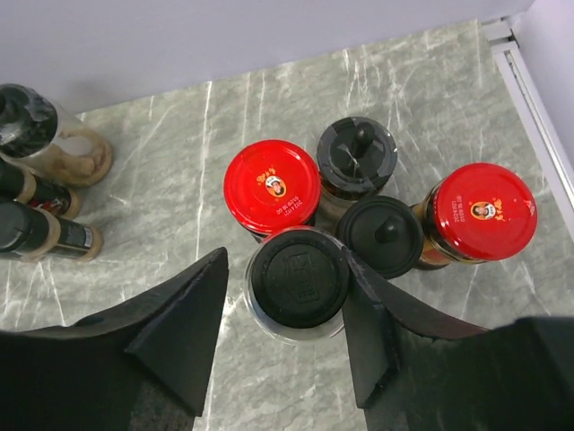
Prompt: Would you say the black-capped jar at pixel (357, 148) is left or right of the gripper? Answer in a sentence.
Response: With the gripper as reference, the black-capped jar at pixel (357, 148) sits to the right.

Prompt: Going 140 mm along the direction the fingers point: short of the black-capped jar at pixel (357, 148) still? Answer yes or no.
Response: no

